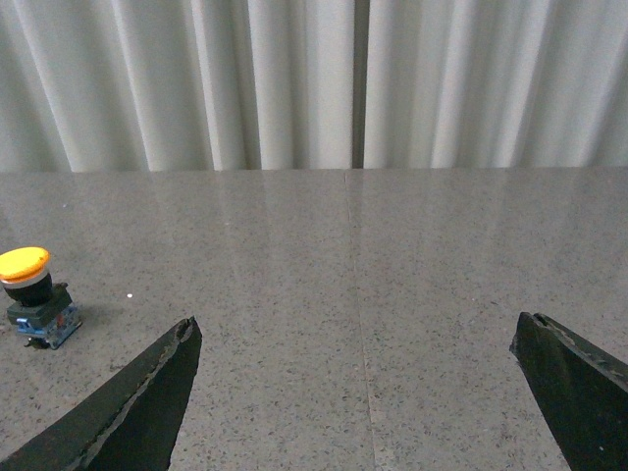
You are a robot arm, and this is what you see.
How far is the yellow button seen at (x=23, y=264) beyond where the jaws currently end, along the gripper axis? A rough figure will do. 16cm
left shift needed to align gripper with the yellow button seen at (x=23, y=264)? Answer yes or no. Yes
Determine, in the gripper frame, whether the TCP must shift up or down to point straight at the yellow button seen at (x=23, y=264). Down
